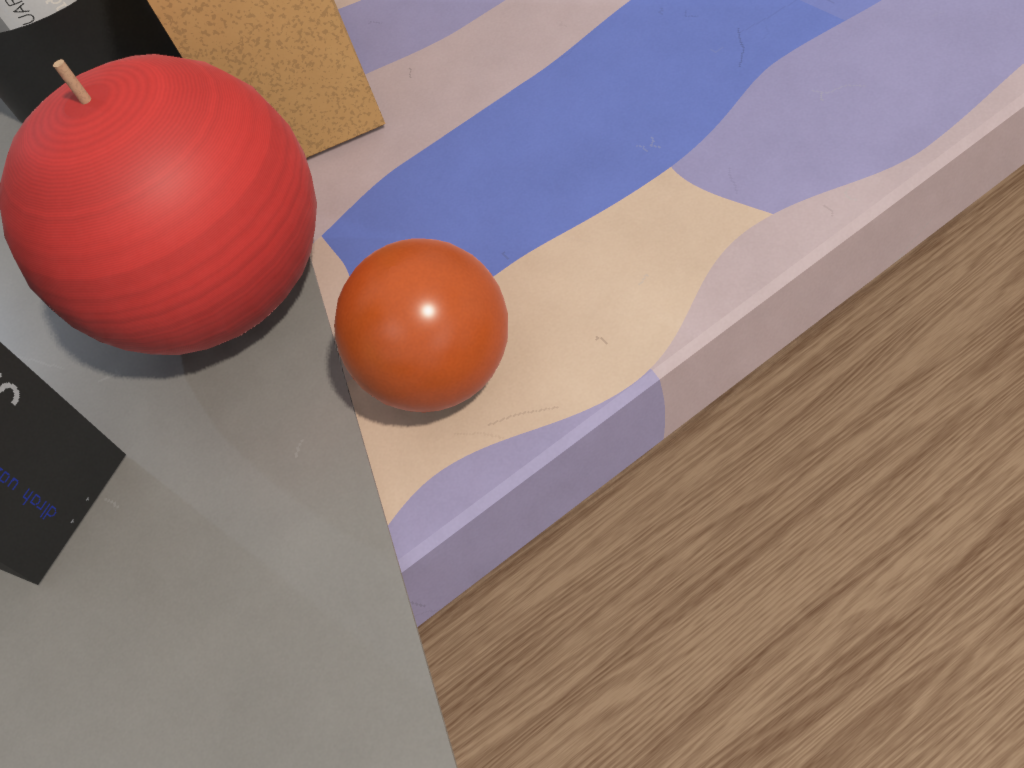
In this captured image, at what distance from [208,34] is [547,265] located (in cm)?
11.0

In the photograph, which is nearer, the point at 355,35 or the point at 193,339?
the point at 193,339

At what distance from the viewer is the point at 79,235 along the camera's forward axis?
0.209 m

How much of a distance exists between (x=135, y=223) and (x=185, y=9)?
0.248ft

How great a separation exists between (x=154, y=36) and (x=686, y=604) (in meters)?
0.683

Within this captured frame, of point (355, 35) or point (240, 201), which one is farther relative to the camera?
point (355, 35)

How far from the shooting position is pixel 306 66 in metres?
0.274

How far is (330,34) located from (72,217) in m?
0.097

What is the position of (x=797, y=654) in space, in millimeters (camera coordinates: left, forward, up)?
(-243, 820, -230)

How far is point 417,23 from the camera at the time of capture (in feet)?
1.069

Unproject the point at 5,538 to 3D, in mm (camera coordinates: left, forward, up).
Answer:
(115, 218, -35)

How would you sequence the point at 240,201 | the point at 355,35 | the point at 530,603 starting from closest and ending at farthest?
the point at 240,201 < the point at 355,35 < the point at 530,603

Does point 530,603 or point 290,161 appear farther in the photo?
point 530,603

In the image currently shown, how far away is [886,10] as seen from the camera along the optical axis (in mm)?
275

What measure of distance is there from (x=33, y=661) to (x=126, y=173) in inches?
4.40

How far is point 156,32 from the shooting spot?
330mm

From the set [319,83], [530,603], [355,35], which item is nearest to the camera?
[319,83]

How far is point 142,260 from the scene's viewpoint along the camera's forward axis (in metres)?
0.212

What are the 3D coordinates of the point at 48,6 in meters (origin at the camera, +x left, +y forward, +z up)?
(0.145, 0.301, 0.118)

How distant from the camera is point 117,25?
0.317 meters

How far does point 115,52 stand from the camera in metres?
0.321

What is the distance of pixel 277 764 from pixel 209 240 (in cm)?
11.2

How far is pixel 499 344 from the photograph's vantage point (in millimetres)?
215
